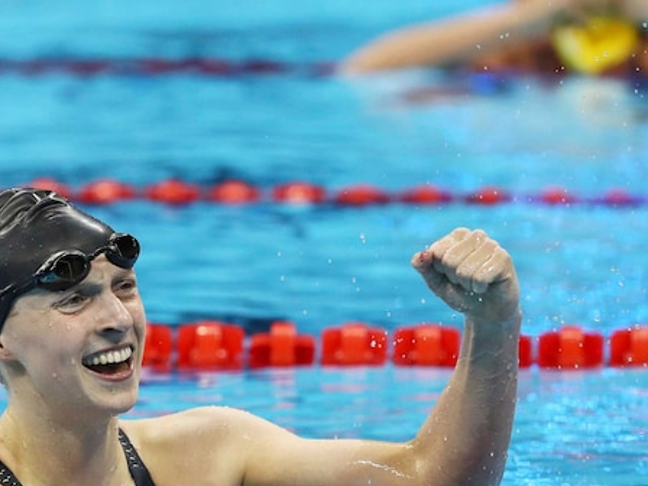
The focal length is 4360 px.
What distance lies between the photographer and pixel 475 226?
12.8m

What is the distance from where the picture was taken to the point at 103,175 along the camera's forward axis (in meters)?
14.2

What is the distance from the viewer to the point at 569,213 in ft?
43.9

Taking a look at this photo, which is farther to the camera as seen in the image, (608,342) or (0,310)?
(608,342)

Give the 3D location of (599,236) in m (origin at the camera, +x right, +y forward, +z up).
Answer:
(0.81, 12.78, 0.02)

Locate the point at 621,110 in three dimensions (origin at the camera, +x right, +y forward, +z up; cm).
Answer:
(108, 1589, 48)

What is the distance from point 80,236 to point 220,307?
480cm

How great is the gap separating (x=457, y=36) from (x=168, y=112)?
48.3 inches

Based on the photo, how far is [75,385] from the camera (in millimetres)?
6446

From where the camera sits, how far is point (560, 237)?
12758 millimetres

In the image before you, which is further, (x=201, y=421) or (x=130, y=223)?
(x=130, y=223)

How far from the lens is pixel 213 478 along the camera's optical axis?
7.04m

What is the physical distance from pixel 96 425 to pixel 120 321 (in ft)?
0.77

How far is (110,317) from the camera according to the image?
6.47m

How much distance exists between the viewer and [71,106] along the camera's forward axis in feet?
53.0

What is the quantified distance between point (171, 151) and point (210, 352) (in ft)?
14.4

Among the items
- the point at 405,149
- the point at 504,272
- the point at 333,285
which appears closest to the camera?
the point at 504,272

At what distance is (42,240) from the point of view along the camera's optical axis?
6571mm

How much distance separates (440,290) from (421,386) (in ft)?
12.8

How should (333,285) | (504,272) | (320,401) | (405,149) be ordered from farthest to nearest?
(405,149) → (333,285) → (320,401) → (504,272)

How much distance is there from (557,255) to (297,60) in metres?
5.35

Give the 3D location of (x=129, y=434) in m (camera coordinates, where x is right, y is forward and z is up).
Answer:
(-0.32, 7.08, -0.31)

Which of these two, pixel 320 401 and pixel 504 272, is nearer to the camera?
pixel 504 272
